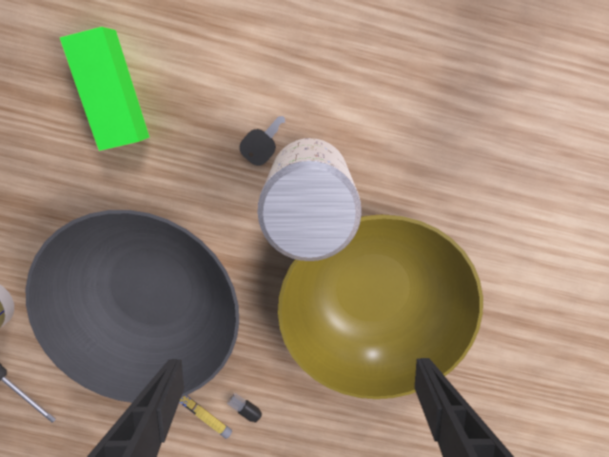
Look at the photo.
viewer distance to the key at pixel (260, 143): 40.6 cm.
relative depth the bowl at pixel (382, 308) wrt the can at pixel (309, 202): 15.2 cm.
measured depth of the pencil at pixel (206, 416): 48.3 cm.
